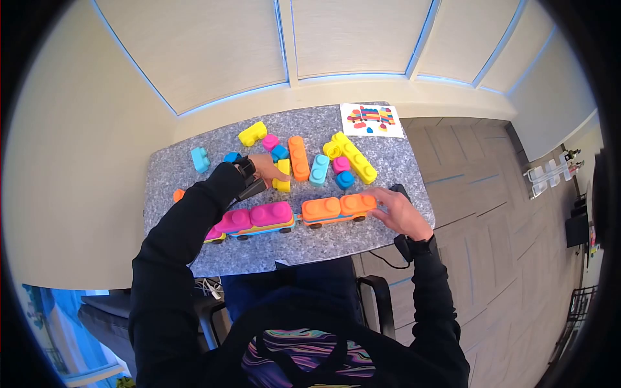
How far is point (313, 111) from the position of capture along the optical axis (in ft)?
2.110

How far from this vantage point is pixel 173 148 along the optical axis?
63.4cm

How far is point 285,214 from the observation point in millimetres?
429

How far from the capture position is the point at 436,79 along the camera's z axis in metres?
1.148

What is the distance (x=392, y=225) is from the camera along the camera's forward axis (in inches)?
16.08

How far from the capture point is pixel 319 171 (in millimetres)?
546

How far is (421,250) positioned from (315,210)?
0.830 feet

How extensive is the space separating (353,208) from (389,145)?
0.298 meters

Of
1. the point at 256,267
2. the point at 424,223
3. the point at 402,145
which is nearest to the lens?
the point at 424,223

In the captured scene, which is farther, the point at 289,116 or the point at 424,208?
the point at 289,116

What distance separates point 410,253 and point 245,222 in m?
0.385

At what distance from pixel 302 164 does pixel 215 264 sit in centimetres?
38.8

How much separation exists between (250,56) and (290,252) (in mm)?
1074

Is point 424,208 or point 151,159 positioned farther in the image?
point 151,159

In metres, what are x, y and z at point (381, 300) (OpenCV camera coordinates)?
(0.210, 0.281, 0.474)

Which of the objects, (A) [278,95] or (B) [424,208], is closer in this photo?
(B) [424,208]

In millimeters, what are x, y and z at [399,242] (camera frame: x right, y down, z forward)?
(214, 97, 413)

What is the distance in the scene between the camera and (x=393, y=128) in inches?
24.09

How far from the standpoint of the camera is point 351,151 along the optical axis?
0.555m

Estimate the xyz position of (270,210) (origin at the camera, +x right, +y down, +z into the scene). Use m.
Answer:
(-0.075, 0.024, 0.417)

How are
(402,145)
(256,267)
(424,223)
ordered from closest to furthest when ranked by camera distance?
1. (424,223)
2. (256,267)
3. (402,145)

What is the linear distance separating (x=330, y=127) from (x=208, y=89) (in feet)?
3.261

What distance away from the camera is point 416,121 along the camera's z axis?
1421 mm
